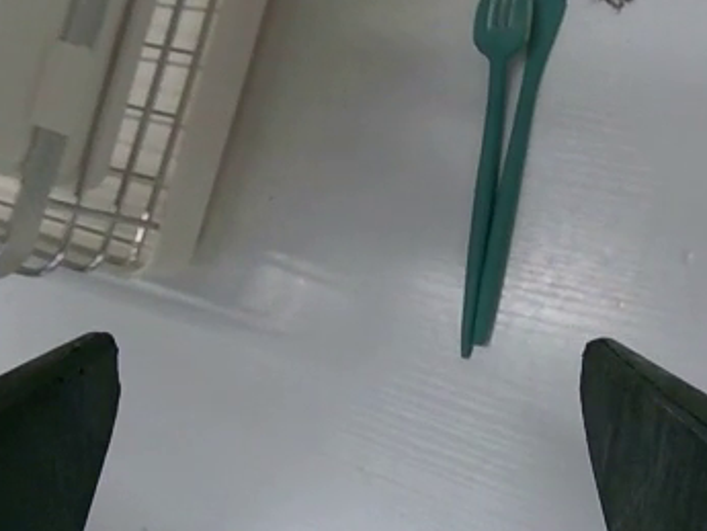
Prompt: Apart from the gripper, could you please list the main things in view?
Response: A wire rack and teal utensils, including a fork

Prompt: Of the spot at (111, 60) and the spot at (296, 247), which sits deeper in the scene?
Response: spot at (296, 247)

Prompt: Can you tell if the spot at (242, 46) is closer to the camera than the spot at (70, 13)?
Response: No

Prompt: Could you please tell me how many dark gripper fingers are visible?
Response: There are two dark gripper fingers visible.

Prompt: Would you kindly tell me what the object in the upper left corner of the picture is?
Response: It is a wire rack with a pale frame.

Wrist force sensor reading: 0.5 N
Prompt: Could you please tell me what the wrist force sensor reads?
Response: 0.5 N

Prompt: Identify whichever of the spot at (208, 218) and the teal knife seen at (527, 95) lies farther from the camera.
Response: spot at (208, 218)

